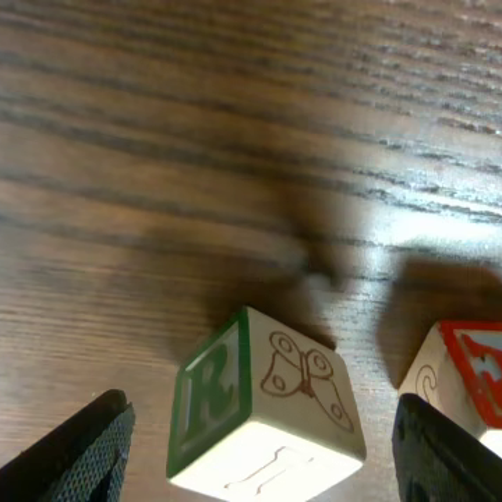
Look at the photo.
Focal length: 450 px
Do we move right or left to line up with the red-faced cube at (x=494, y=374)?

Hmm, right.

